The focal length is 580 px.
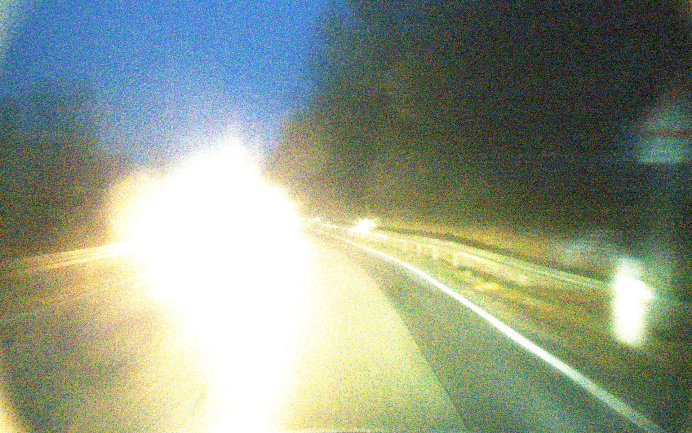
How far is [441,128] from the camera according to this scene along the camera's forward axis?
3181 cm

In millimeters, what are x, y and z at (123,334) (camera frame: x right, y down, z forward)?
(-3070, 1552, 7828)

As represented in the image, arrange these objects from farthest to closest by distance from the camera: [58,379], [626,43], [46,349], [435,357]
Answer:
1. [626,43]
2. [46,349]
3. [435,357]
4. [58,379]

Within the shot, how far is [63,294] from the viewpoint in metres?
12.1

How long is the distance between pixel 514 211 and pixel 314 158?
145ft

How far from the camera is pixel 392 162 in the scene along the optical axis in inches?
1603

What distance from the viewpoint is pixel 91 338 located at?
758 cm

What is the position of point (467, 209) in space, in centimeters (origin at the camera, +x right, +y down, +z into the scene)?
(487, -14, 2451)

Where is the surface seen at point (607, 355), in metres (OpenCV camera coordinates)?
(2.89, 1.53, 6.58)

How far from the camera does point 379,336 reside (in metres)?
7.64

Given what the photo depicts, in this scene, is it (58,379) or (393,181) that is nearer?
(58,379)

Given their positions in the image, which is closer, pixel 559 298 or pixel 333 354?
pixel 333 354

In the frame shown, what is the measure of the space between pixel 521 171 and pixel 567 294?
11.1 meters

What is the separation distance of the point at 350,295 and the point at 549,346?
5168 mm

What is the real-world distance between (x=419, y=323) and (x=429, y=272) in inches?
287

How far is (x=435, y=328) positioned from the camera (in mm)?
8172

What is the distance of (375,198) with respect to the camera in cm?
4793

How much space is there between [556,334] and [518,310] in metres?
1.68

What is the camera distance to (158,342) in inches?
287

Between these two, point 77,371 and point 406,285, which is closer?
point 77,371

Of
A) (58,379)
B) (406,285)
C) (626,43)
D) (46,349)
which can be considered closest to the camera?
(58,379)

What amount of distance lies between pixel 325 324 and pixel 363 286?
14.9 ft

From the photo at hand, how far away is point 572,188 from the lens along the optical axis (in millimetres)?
18903
